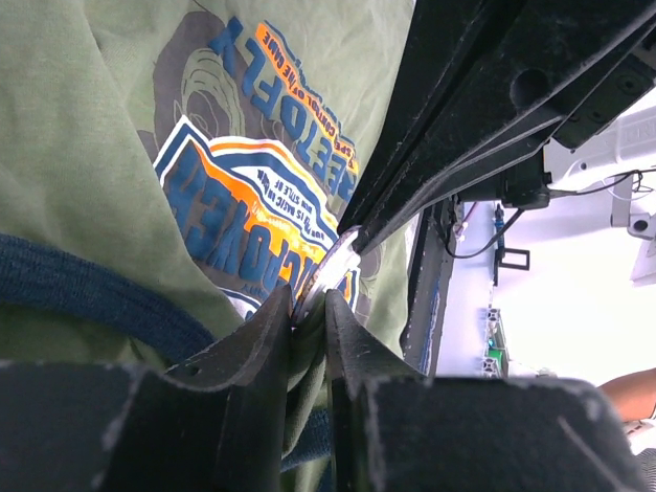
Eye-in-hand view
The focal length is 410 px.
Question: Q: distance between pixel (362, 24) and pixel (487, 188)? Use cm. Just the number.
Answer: 30.7

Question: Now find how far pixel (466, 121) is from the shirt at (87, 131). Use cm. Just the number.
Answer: 10.5

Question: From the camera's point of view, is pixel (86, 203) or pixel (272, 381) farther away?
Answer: pixel (86, 203)

